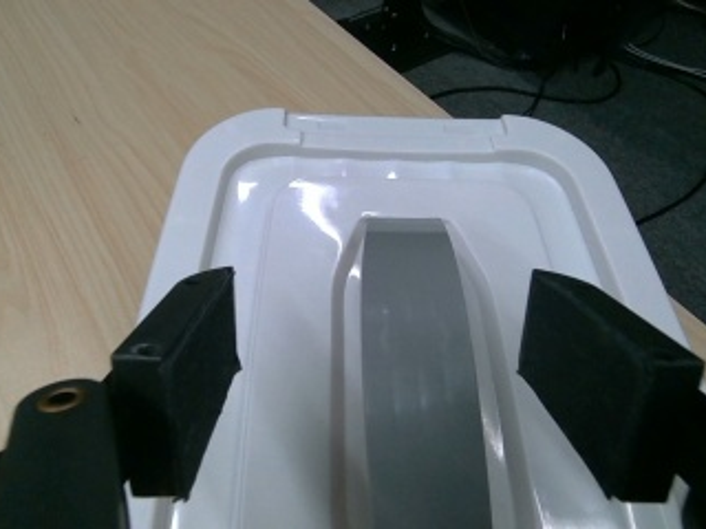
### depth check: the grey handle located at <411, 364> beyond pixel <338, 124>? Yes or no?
no

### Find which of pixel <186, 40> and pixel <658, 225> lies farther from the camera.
pixel <658, 225>

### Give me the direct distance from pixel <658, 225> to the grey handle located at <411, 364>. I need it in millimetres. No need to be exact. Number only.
1438

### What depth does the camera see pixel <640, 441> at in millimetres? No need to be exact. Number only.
71

